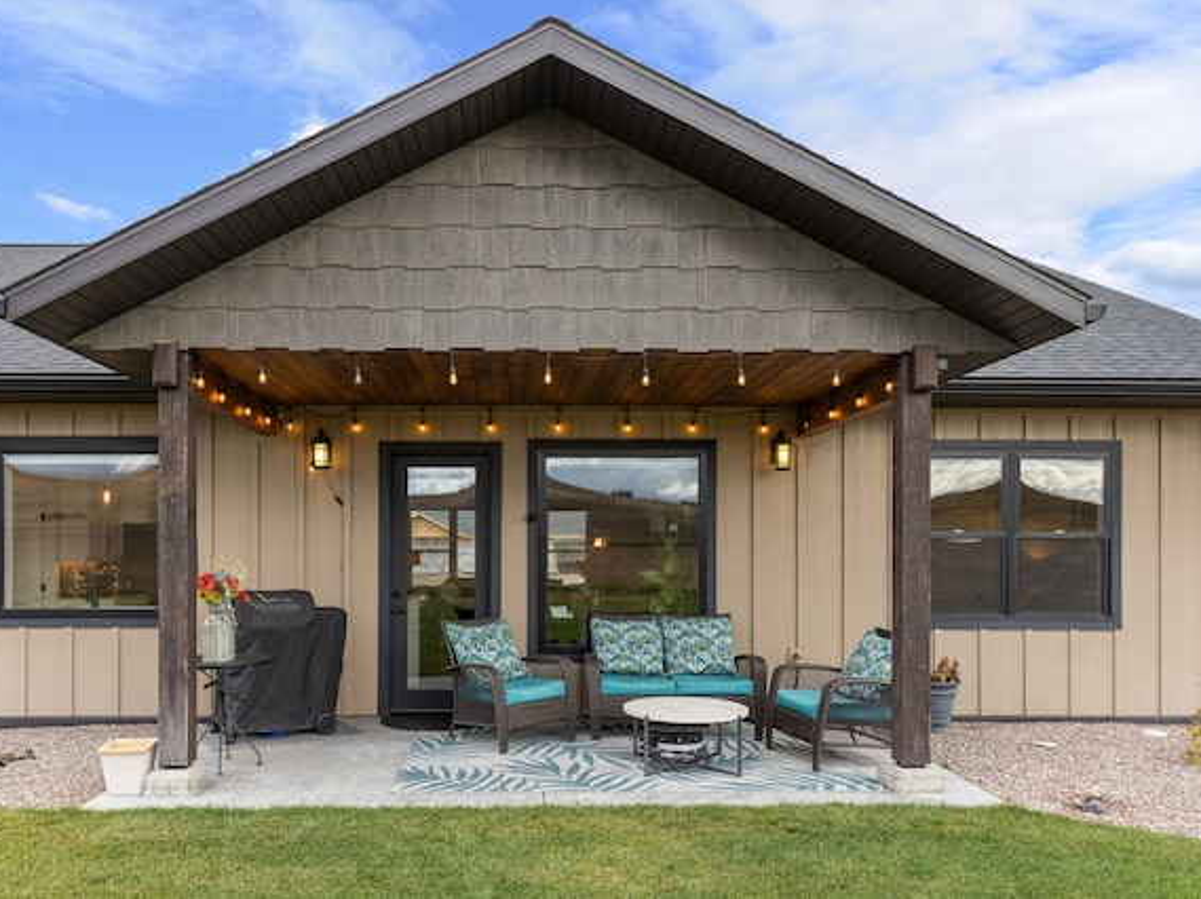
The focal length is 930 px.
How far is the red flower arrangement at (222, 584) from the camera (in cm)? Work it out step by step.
Edge pixels: (196, 590), (249, 591)
Actual size ≈ 31.7 cm
Apparent size = √((249 − 196)² + (591 − 590)²) = 53 px
Depth = focal length × actual size / apparent size = 930 × 31.7 / 53 = 556.2 cm
